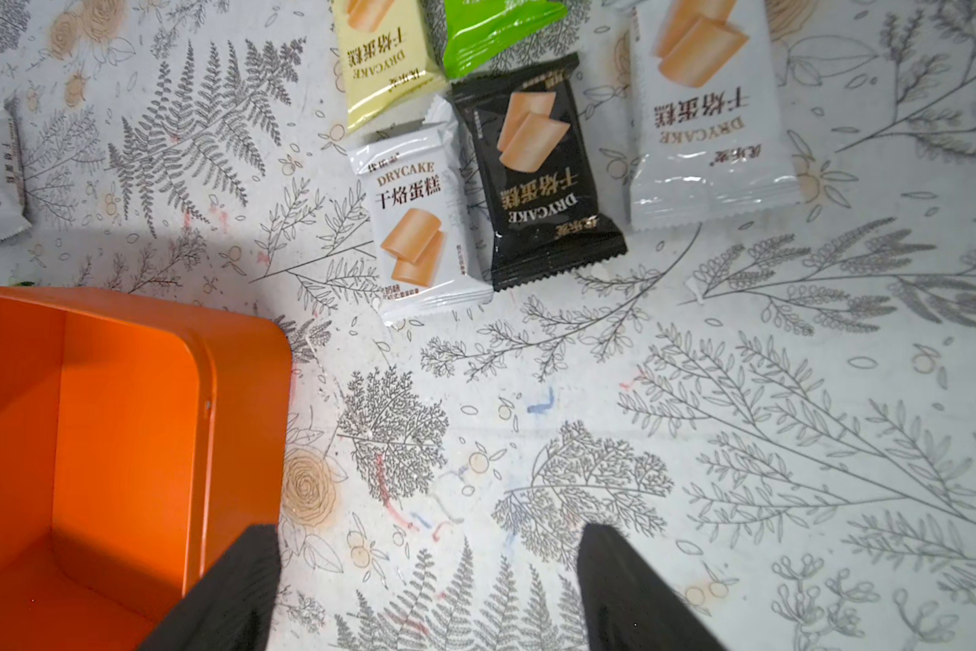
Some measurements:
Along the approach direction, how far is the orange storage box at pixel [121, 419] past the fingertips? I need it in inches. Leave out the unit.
6.3
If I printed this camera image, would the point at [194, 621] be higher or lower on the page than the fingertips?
lower
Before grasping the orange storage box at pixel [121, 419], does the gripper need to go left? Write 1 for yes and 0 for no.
1
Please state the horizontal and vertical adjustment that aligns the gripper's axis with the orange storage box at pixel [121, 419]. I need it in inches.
7.7 to the left, then 4.3 down
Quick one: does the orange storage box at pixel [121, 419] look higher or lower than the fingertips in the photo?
higher
